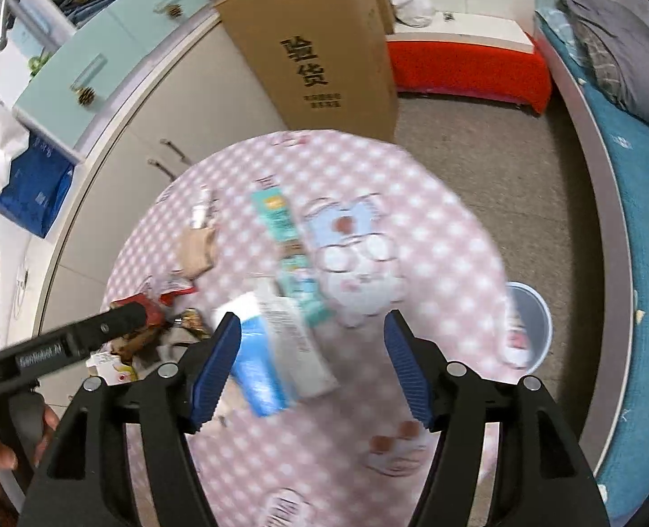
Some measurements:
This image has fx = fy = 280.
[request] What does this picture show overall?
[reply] A black two-jawed gripper is held over a cluttered round table in a room with cabinets, a big brown box and a bed.
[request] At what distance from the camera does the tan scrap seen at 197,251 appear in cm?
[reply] 30.6 cm
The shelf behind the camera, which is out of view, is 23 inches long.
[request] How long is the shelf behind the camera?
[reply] 23 inches
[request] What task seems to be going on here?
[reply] The gripper seems to be about to pick up or tidy the items on the table.
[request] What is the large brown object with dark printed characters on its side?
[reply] It is a cardboard box.
